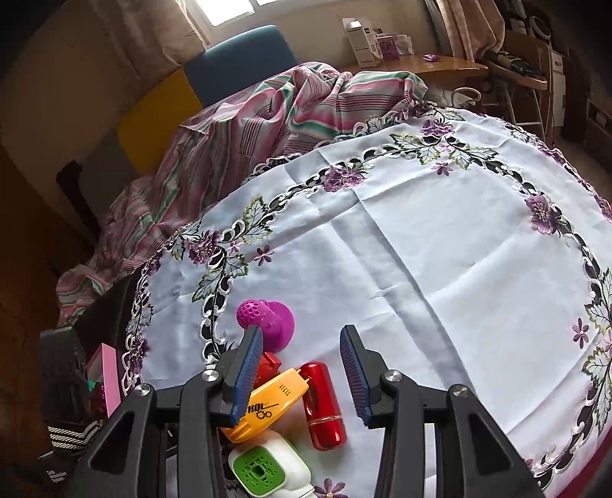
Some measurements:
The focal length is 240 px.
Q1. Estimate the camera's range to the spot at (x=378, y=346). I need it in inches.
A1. 7.1 in

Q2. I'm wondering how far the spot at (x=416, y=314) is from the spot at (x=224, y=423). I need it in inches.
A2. 6.7 in

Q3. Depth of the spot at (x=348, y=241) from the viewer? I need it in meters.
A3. 0.251 m

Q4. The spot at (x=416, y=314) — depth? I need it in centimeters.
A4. 18.0 cm

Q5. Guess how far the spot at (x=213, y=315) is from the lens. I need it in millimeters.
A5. 267 mm

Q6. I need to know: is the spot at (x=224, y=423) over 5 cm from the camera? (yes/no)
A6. yes

